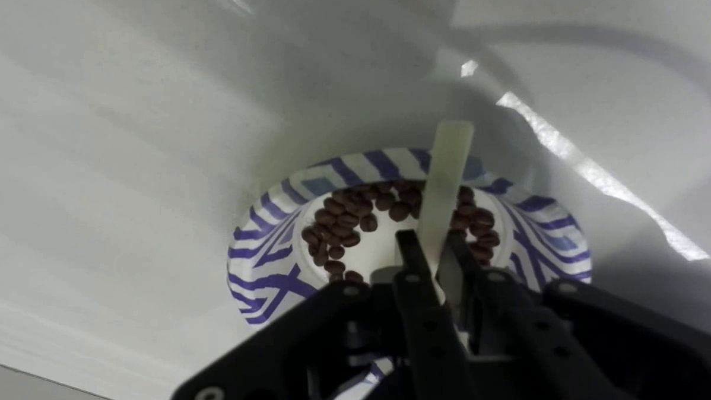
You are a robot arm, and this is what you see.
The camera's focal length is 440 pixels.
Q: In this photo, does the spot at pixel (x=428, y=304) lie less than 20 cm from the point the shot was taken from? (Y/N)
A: Y.
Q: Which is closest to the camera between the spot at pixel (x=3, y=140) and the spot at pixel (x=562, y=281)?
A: The spot at pixel (x=562, y=281) sits closer.
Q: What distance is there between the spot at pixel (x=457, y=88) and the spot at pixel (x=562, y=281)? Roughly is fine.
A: Estimated: 8 cm.
